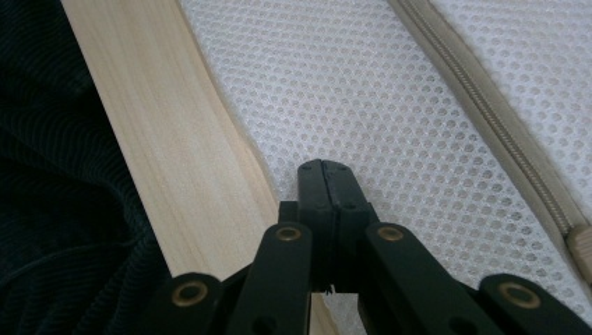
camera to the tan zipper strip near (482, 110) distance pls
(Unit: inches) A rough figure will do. I'd estimate 4 inches.
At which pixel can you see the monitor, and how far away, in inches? I'd need a view that shows the monitor, and this one doesn't.
